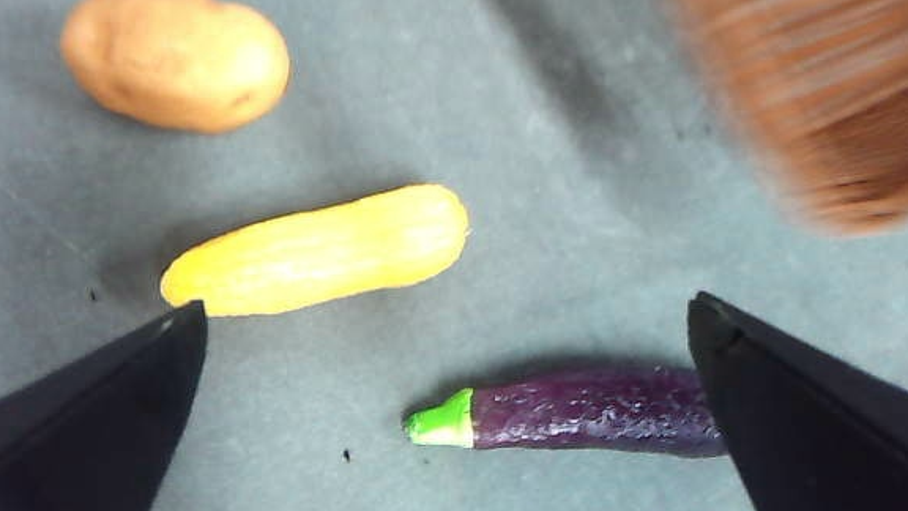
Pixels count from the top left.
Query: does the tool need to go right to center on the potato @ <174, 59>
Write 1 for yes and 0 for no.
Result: 0
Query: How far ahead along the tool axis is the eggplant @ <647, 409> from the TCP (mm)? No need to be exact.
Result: 151 mm
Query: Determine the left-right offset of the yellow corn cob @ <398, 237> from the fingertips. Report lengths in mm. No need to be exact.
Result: 23 mm left
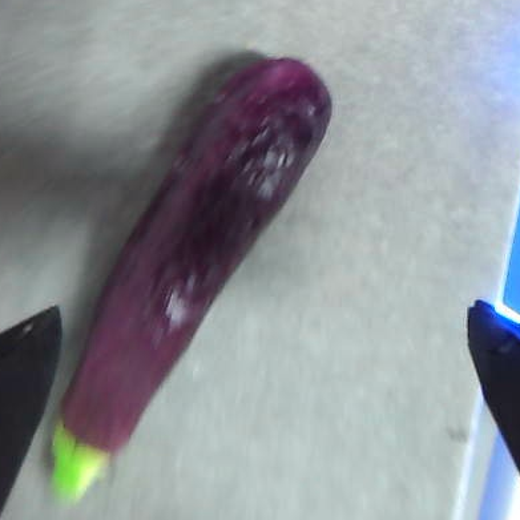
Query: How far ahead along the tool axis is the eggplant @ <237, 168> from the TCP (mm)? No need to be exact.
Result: 71 mm
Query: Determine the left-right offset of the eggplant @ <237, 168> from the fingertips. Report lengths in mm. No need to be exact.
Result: 9 mm left
